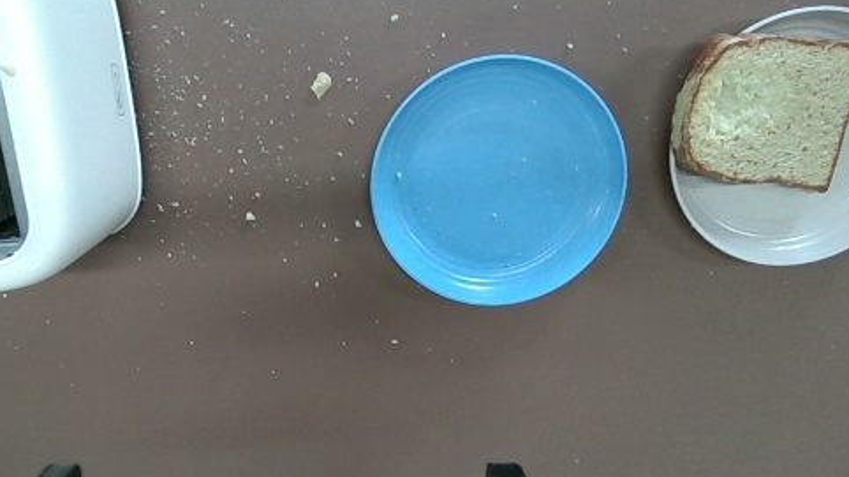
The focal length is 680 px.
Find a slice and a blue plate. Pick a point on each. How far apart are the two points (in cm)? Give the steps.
Slice: pixel (768, 99), depth ≈ 49.5 cm
Blue plate: pixel (497, 169), depth ≈ 54.2 cm
Difference in the image plane ≈ 19.4 cm
Depth difference = 54.2 − 49.5 = 4.7 cm
Distance = √(difference in the image plane² + depth difference²) = √(19.4² + 4.7²) = 20.0 cm
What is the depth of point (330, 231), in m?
0.56
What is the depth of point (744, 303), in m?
0.57
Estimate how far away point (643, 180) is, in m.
0.55
